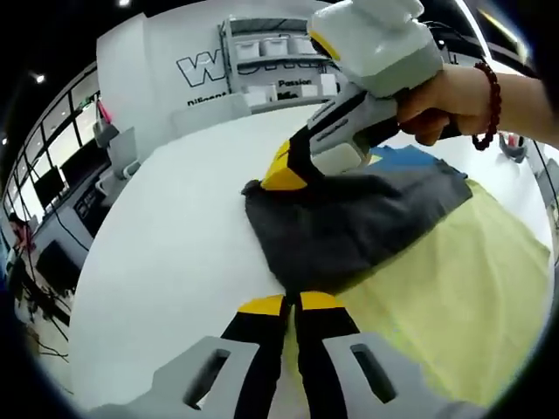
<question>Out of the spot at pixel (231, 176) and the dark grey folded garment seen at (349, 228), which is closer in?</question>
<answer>the dark grey folded garment seen at (349, 228)</answer>
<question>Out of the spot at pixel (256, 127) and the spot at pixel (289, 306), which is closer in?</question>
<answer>the spot at pixel (289, 306)</answer>
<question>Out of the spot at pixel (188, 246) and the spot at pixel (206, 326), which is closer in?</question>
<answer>the spot at pixel (206, 326)</answer>
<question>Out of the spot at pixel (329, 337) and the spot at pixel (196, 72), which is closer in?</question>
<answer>the spot at pixel (329, 337)</answer>
